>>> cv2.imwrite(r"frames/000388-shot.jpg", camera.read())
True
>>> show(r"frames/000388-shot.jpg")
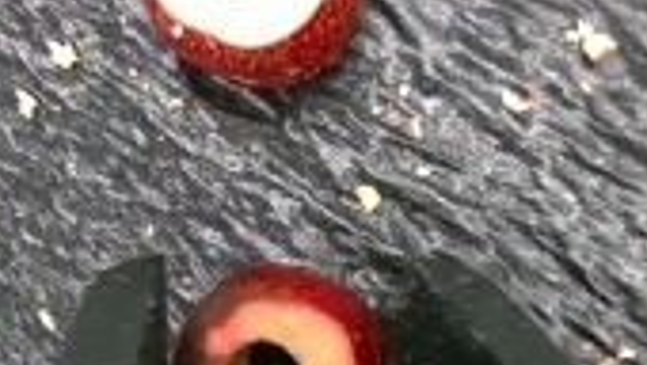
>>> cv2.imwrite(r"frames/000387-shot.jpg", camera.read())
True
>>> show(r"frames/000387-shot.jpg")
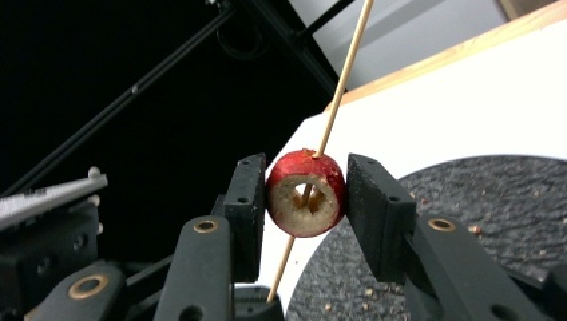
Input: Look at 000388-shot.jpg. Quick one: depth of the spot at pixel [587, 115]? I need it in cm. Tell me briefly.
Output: Estimated at 11.8 cm.
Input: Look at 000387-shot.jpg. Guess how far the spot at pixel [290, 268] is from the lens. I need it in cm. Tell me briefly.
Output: About 29.2 cm.
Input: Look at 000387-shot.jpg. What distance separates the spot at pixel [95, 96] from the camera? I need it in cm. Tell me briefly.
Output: Around 102.2 cm.
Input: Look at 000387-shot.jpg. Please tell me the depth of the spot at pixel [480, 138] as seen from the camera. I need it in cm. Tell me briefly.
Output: Close to 23.6 cm.
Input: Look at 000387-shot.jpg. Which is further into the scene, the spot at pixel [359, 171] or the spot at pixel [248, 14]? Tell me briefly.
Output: It would be the spot at pixel [248, 14].
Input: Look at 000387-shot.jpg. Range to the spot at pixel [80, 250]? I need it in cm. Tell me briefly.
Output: Roughly 15.2 cm.
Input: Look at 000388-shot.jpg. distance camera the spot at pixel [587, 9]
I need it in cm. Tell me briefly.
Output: 11.9 cm.
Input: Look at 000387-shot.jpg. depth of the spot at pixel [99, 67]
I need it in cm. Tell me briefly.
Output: Maybe 103.8 cm.
